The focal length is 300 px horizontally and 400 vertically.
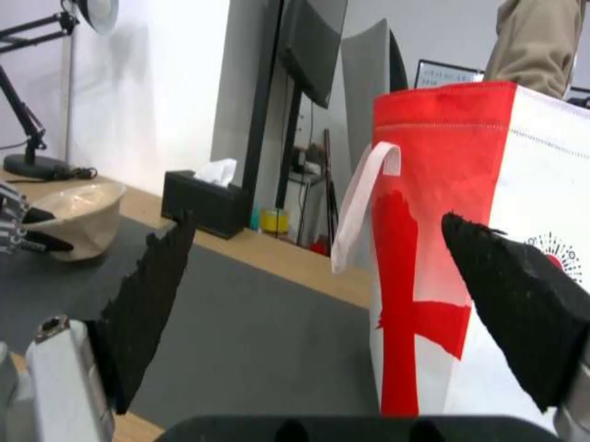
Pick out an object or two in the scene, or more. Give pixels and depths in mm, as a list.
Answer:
- bowl [80, 215]: 479 mm

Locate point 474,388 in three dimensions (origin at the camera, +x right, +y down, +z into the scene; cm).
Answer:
(14.6, 10.3, 23.9)

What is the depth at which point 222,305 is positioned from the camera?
20.79 inches

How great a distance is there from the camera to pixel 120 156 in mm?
1056

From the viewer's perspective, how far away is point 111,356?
0.074m

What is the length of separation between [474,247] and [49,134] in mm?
1368

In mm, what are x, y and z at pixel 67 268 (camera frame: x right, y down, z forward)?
(-379, 63, 501)

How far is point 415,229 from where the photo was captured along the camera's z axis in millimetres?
277

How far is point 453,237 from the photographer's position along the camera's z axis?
0.114 m

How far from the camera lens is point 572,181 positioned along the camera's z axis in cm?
22.6

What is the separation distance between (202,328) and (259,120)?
71.1 cm

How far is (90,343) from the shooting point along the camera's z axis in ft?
0.237

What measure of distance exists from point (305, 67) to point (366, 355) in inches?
35.78

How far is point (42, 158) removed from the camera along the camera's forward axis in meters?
0.942

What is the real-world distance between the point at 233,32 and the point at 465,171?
90.7 cm

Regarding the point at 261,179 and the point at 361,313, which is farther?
the point at 261,179

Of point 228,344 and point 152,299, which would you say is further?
point 228,344

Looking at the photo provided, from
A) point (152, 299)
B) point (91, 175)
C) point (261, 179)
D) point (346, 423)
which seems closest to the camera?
point (346, 423)
